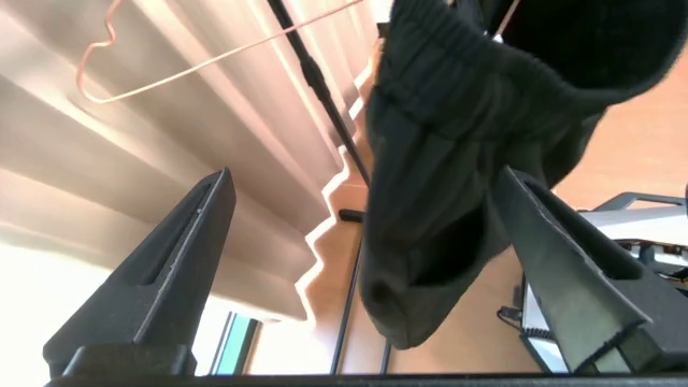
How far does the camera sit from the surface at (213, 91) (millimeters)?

715

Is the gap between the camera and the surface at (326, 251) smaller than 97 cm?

no

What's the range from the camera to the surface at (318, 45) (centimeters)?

113.5

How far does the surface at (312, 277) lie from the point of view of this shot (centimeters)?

130.9

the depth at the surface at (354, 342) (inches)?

46.1

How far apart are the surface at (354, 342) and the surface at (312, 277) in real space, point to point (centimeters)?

27.6

